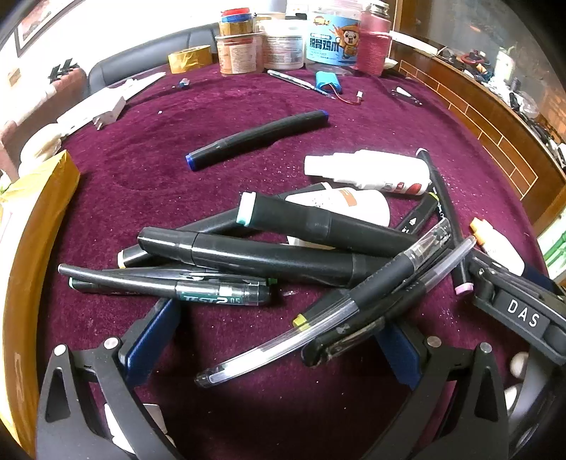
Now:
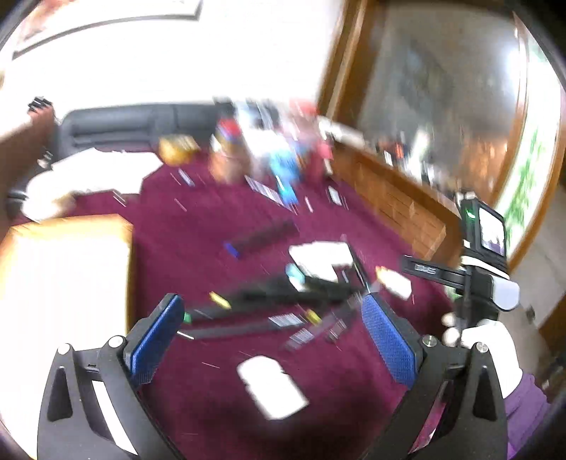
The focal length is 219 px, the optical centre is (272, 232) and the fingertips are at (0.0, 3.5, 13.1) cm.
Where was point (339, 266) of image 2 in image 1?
[398, 188]
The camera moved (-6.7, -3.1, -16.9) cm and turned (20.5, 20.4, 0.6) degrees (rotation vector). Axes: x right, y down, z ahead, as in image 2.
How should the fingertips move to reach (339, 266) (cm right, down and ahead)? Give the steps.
Same point in image 1: (398, 188)
Lens distortion: too large to triangulate
Depth by eye ≈ 34.3 cm
Right of the camera ≈ 11.0 cm
Down from the camera ≈ 5.5 cm
From the fingertips = (right, down, depth) − fingertips = (11.0, 5.5, 34.3) − (0.0, 3.5, 13.1) = (11.0, 2.0, 21.2) cm
Would closing now pinch that exact spot? no
